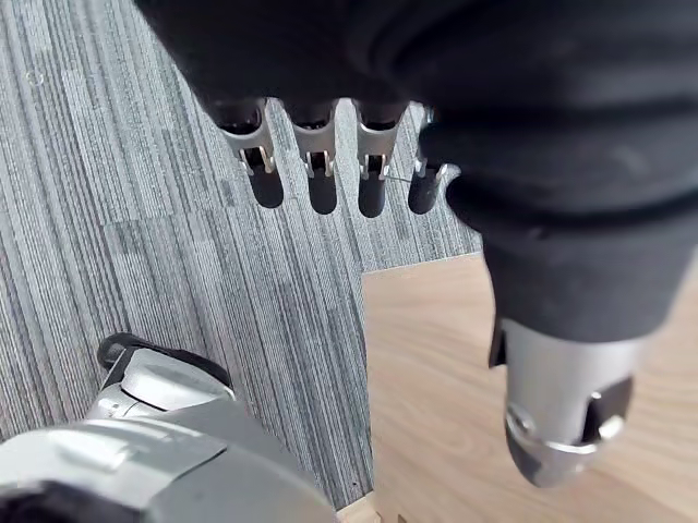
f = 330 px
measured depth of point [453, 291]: 38cm
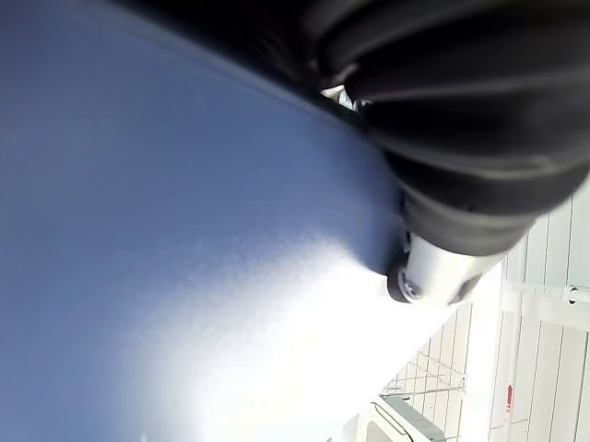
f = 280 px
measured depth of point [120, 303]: 7cm
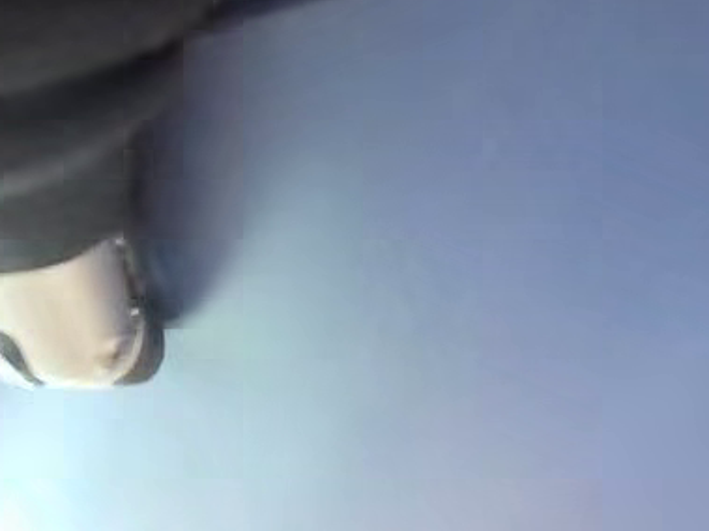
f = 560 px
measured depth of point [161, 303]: 11cm
